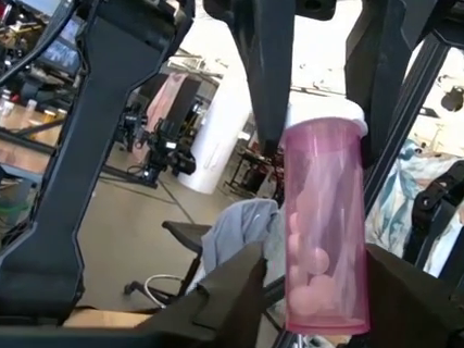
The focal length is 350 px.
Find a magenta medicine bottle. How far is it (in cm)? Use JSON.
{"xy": [325, 125], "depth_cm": 10.6}
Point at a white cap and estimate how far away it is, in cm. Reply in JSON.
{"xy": [309, 107], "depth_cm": 10.8}
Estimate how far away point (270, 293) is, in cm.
49.0
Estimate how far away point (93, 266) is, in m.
2.123
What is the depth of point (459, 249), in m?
2.348
